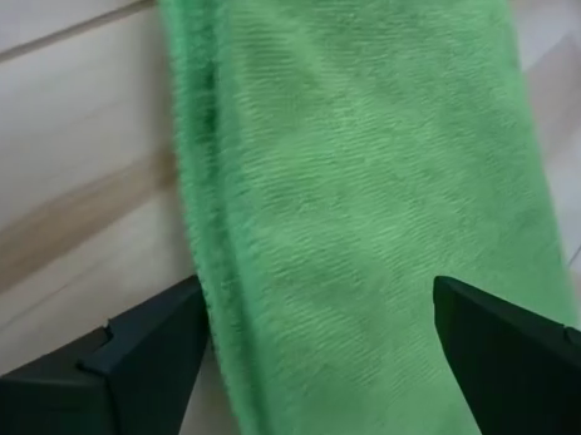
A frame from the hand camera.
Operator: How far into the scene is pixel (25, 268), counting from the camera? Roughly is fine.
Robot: 3 inches
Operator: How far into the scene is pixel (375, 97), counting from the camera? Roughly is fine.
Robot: 5 inches
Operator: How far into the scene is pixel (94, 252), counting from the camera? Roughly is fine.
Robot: 3 inches
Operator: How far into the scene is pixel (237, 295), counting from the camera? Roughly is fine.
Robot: 4 inches
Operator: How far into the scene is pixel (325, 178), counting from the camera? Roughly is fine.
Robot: 4 inches
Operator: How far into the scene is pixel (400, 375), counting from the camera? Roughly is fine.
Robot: 5 inches
